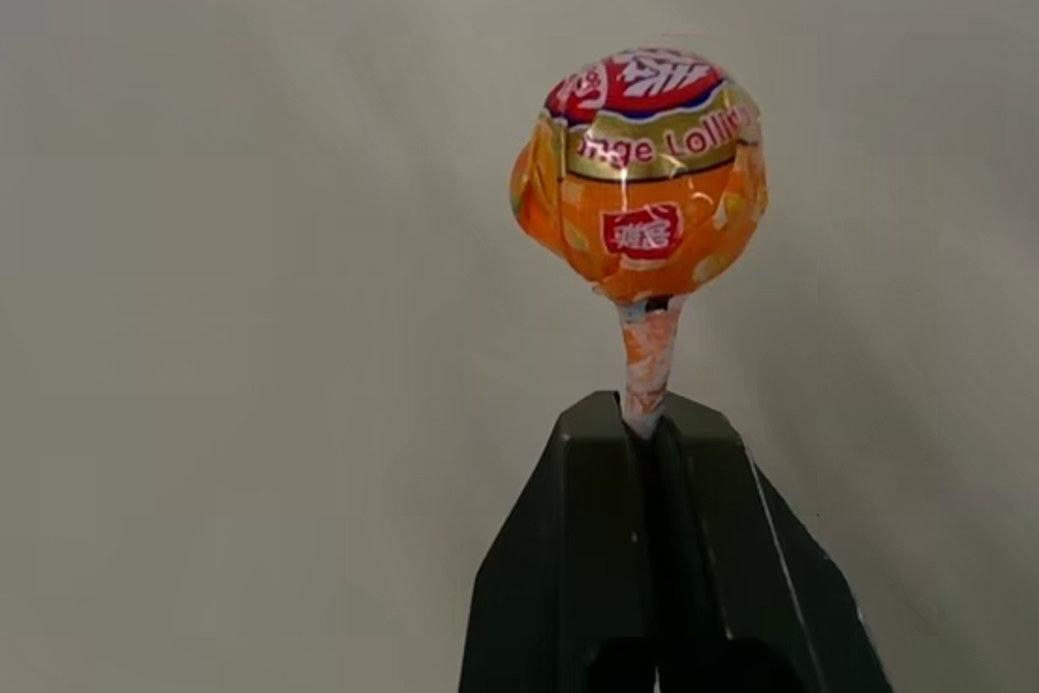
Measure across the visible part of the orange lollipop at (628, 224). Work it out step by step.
Actual size ≈ 2.7 cm
Endpoints: (514, 167), (722, 272)
Size in the image = sqrt((722 - 514)^2 + (272 - 167)^2) = 233 px
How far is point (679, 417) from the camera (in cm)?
8.3
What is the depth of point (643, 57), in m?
0.084
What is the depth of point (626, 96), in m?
0.078
